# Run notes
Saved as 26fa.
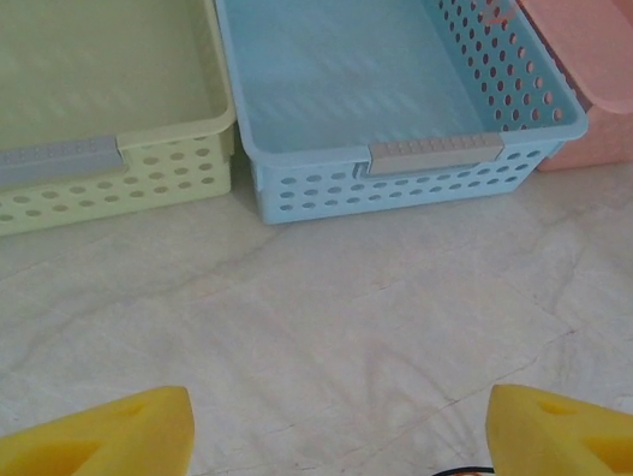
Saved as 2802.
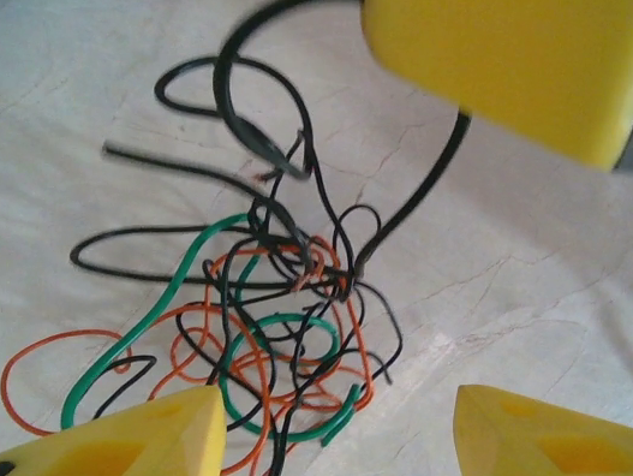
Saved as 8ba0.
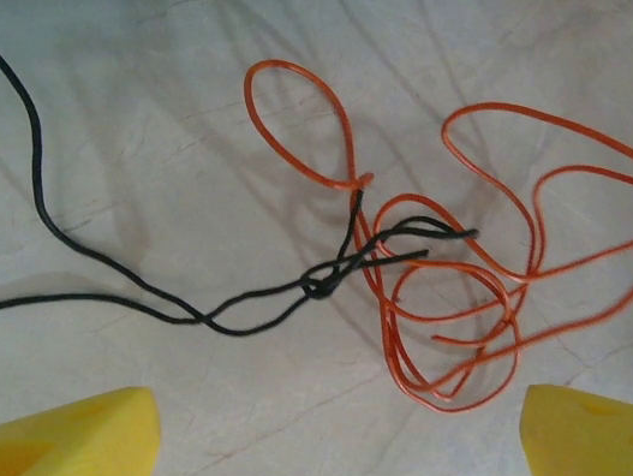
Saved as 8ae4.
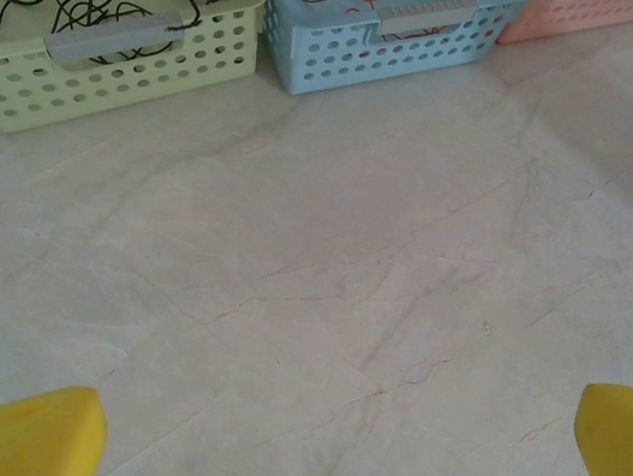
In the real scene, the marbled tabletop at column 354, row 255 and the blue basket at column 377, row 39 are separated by 6 inches, point to point.
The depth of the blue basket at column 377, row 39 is 14 inches.
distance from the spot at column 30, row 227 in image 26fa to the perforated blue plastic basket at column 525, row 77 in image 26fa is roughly 13 inches
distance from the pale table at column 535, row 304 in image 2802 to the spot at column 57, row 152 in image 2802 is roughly 9 inches
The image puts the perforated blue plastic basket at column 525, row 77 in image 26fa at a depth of 13 inches.
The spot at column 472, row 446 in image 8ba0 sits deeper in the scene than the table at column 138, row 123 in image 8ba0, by 2 inches.
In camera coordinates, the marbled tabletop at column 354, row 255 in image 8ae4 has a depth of 13 inches.
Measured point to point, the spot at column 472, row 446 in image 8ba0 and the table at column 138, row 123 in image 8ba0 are 6 inches apart.
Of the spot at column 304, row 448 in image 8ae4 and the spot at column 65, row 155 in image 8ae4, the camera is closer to the spot at column 304, row 448 in image 8ae4.
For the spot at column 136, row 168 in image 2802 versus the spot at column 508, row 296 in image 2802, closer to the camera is the spot at column 136, row 168 in image 2802.
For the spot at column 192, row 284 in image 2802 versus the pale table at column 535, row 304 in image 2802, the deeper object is the pale table at column 535, row 304 in image 2802.
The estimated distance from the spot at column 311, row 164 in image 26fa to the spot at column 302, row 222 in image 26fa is 3 inches.
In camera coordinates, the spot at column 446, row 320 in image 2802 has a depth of 9 inches.
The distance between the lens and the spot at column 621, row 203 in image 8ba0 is 6 inches.
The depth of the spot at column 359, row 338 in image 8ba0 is 6 inches.
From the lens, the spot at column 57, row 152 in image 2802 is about 7 inches away.
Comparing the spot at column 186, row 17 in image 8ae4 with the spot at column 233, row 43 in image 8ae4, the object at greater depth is the spot at column 233, row 43 in image 8ae4.
